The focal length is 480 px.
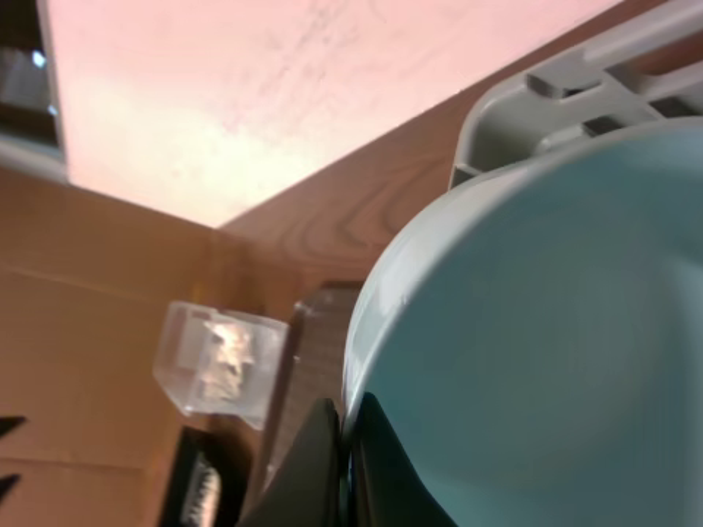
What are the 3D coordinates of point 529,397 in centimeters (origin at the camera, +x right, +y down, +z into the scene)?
(5.7, 4.3, 15.4)

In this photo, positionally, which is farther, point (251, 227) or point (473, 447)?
point (251, 227)

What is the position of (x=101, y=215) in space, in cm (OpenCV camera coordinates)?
(-59.0, -11.3, 109.7)

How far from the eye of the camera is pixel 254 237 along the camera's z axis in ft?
2.91

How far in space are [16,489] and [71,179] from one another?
67.7cm

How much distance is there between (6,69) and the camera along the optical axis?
2.278 feet

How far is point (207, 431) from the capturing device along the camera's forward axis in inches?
32.06

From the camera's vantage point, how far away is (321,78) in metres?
0.46

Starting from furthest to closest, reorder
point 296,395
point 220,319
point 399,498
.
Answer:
point 220,319 > point 296,395 > point 399,498

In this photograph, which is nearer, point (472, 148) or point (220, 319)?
point (472, 148)

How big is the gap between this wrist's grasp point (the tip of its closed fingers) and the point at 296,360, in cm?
49.0

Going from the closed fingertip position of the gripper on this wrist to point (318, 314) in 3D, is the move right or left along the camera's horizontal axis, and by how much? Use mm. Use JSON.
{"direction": "left", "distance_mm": 36}

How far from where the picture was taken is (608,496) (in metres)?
0.15

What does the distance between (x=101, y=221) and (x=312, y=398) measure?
835 mm

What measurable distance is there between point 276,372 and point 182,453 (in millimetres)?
337

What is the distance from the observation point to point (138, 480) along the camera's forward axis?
108.2 cm

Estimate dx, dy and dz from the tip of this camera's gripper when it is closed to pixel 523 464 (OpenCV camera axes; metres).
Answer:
(0.059, 0.030, 0.060)

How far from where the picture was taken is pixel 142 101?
591mm

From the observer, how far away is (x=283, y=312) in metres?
0.66

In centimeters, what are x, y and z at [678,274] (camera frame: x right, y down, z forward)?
(9.7, 0.3, 14.3)

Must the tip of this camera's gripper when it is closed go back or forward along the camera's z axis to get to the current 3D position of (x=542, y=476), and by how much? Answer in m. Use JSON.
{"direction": "forward", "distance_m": 0.060}

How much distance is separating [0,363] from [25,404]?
103 mm

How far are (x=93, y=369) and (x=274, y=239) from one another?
611mm

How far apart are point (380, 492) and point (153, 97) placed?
2.030 ft

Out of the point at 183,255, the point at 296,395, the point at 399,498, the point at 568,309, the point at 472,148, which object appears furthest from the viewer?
the point at 183,255

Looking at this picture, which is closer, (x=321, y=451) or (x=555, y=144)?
(x=321, y=451)

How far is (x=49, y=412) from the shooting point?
40.00 inches
